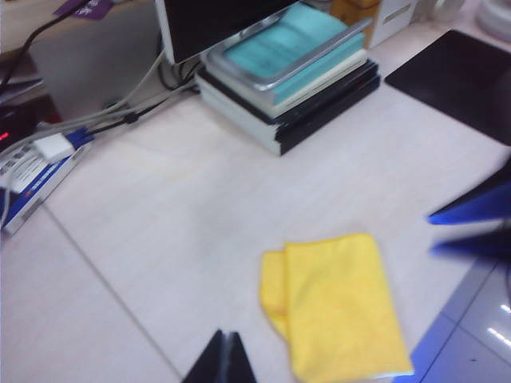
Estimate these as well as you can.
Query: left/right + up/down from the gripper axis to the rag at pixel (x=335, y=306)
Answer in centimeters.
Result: 9.5 cm right / 25.2 cm down
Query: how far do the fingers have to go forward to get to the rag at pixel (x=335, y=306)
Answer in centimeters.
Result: 25.1 cm
